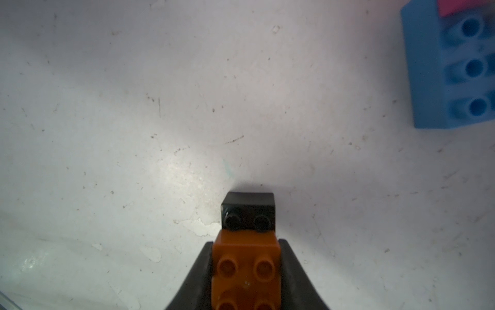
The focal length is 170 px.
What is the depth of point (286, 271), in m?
0.071
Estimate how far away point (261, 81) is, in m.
0.110
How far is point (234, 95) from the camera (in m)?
0.113
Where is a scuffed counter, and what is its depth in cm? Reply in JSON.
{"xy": [134, 107], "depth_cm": 12.1}
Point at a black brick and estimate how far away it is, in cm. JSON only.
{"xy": [249, 212], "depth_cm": 9.7}
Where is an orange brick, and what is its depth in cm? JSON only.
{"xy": [246, 271], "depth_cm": 7.9}
